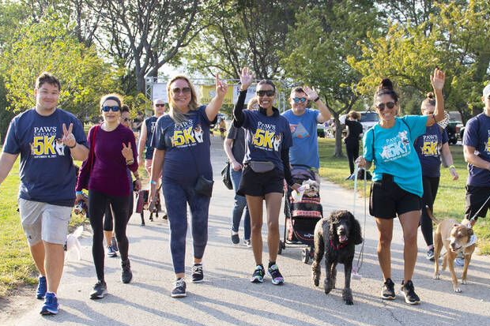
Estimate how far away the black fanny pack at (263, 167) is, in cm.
530.9
